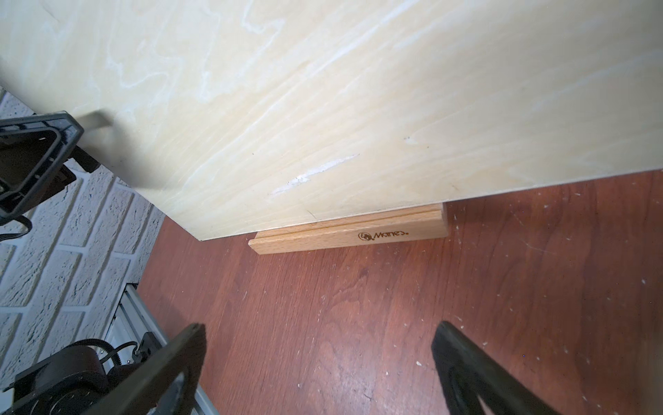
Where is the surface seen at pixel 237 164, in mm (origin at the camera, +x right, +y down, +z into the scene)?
(-68, -30, 188)

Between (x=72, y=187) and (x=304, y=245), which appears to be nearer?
(x=304, y=245)

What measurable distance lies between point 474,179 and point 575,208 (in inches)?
2.98

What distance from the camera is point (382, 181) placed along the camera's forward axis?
0.532 feet

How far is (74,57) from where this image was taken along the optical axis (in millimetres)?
155

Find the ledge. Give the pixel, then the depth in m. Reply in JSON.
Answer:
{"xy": [351, 233], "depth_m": 0.211}

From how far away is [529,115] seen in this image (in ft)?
0.343

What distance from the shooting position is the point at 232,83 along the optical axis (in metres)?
0.135

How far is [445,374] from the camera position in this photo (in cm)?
8.7

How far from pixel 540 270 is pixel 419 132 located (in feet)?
0.403

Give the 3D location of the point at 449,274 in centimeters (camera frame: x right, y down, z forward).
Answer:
(10.1, 5.1, 18.2)

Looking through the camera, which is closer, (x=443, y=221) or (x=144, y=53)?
(x=144, y=53)

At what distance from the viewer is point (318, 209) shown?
0.696ft

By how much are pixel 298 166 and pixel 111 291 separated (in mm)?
677

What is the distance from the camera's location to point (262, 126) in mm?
152

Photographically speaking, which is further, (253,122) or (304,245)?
(304,245)

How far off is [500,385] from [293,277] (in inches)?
9.02

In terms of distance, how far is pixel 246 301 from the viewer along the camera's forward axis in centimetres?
31.0
